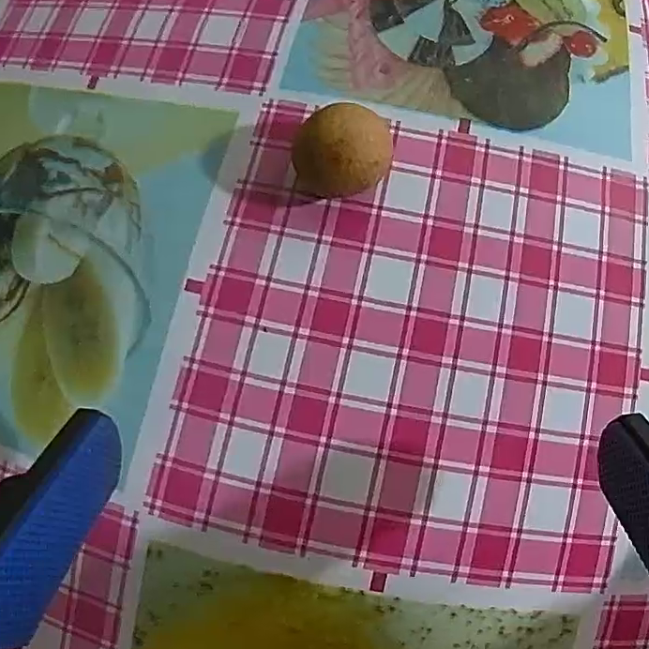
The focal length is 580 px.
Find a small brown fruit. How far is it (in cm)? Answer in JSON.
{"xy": [341, 151], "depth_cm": 14.4}
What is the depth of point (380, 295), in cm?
15.2
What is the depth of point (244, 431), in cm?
13.9
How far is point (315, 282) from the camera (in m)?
0.154
